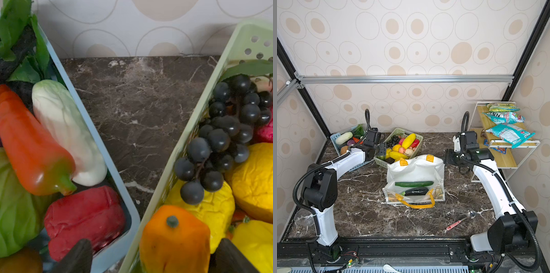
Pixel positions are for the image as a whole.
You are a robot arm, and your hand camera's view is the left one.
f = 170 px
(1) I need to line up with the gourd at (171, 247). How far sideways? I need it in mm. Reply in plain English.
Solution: Lining my fingers up with the gourd at (171, 247) takes a sideways move of 10 mm to the right.
